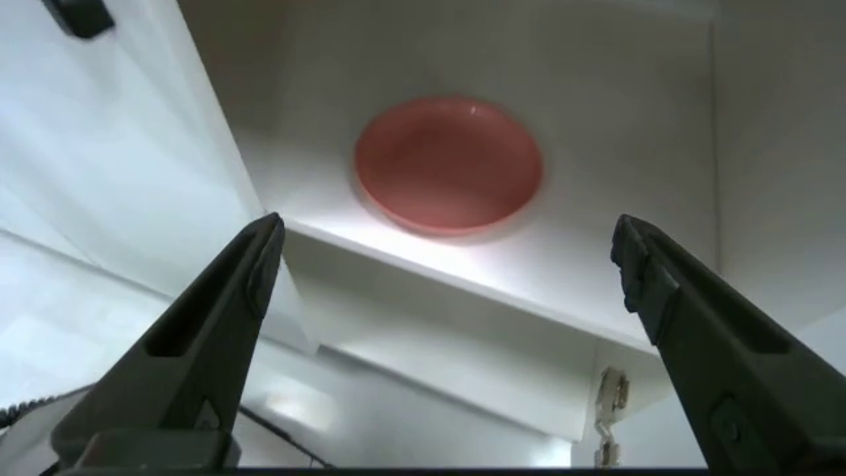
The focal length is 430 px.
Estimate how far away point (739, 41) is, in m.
0.436
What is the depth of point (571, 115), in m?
0.423
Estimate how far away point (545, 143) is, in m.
0.401
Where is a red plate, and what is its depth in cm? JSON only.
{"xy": [447, 156], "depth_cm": 37.7}
